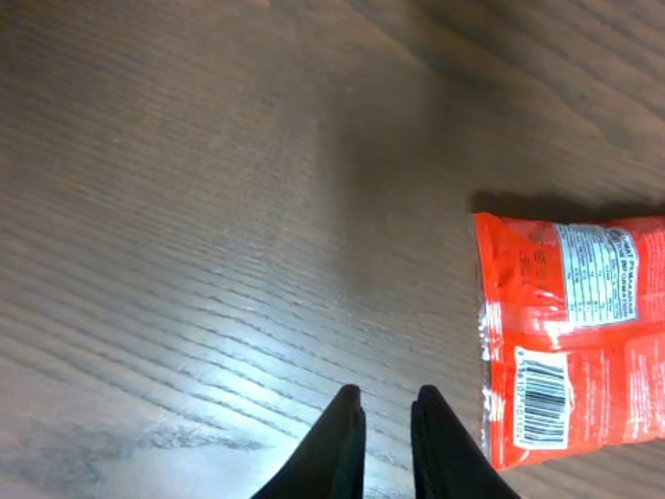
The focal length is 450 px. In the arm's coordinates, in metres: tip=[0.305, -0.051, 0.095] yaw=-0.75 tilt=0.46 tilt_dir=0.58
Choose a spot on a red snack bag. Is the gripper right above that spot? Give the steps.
Red snack bag: at (650, 313)
Going straight down, the gripper lands at: (355, 322)
Gap right in the picture ≈ 0.118 m
Gap up in the picture ≈ 0.009 m
Picture right, in the arm's axes = (cos(yaw), sin(yaw)) = (cos(-0.75), sin(-0.75)) = (0.732, -0.682)
Picture up, in the arm's axes = (-sin(yaw), cos(yaw)) = (0.682, 0.732)
Move = gap right * picture right + gap up * picture up = 0.118 * (0.732, -0.682) + 0.009 * (0.682, 0.732) = (0.093, -0.074) m
New position = tip + move = (0.305, -0.051) + (0.093, -0.074) = (0.398, -0.125) m
Length of the move = sqrt(0.093^2 + (-0.074)^2) = 0.119 m
Lined up (within 0.02 m)? 0.119 >= 0.02, so no
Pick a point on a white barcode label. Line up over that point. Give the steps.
White barcode label: at (542, 392)
Going straight down, the gripper lands at: (355, 322)
Gap right in the picture ≈ 0.076 m
Gap up in the picture ≈ -0.025 m
Picture right, in the arm's axes = (cos(yaw), sin(yaw)) = (cos(-0.75), sin(-0.75)) = (0.732, -0.682)
Picture up, in the arm's axes = (-sin(yaw), cos(yaw)) = (0.682, 0.732)
Move = gap right * picture right + gap up * picture up = 0.076 * (0.732, -0.682) + (-0.025) * (0.682, 0.732) = (0.039, -0.070) m
New position = tip + move = (0.305, -0.051) + (0.039, -0.070) = (0.344, -0.121) m
Length of the move = sqrt(0.039^2 + (-0.070)^2) = 0.080 m
Lined up before the move (within 0.02 m)? 0.080 >= 0.02, so no
